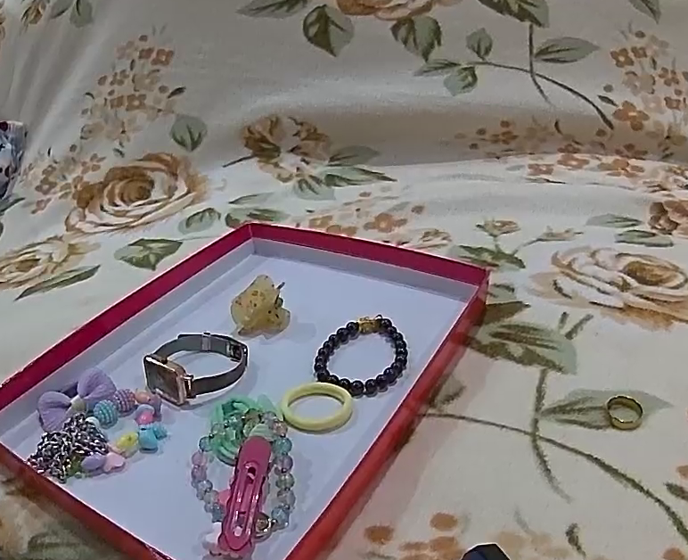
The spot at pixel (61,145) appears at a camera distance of sixty-six centimetres.
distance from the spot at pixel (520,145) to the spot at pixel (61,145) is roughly fifty-eight centimetres
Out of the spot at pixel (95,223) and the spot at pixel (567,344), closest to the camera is the spot at pixel (567,344).
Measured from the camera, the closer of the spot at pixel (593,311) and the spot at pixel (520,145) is the spot at pixel (593,311).
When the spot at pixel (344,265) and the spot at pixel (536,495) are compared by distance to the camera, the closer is the spot at pixel (536,495).
